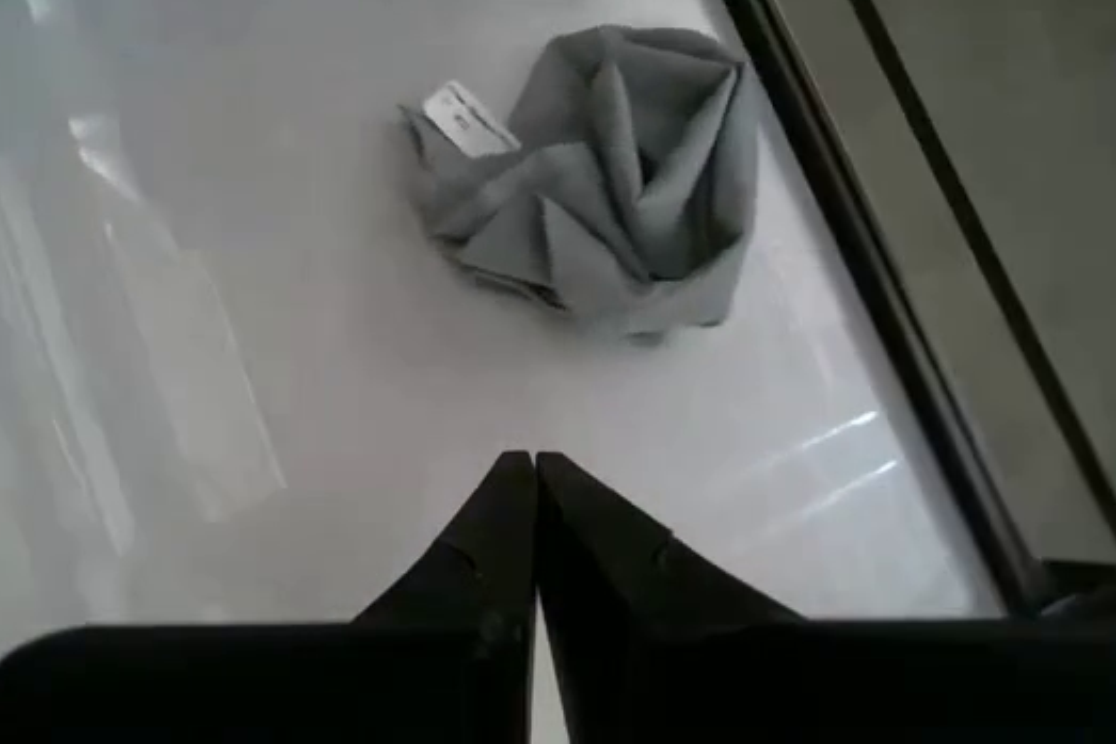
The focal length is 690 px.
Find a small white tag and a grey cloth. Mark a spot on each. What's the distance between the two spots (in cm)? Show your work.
Small white tag: at (453, 107), depth ≈ 35.9 cm
Grey cloth: at (600, 220), depth ≈ 32.3 cm
Difference in the image plane ≈ 9.7 cm
Depth difference = 35.9 − 32.3 = 3.6 cm
Straight-line distance = √(difference in the image plane² + depth difference²) = √(9.7² + 3.6²) = 10.3 cm
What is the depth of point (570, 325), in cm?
36.5
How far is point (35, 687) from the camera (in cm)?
3.5
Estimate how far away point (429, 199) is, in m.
0.34
